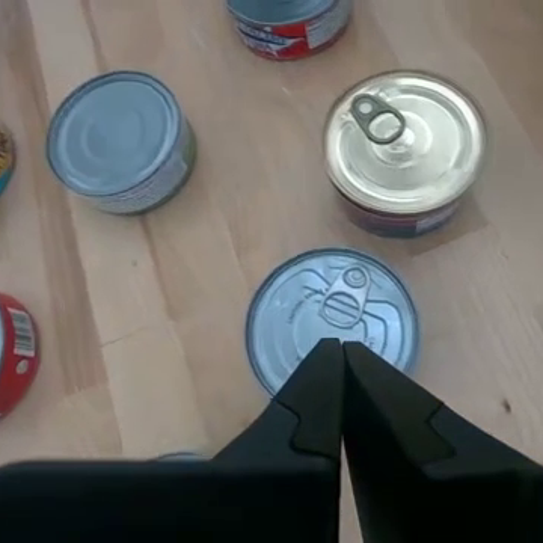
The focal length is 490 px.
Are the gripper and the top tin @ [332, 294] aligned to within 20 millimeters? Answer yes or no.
no
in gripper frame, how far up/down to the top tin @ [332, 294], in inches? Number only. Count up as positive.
-1.6
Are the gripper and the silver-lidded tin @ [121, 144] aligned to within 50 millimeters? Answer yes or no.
no
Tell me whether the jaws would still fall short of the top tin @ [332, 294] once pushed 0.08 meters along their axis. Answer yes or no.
yes
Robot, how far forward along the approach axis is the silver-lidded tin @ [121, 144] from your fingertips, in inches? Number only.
8.1
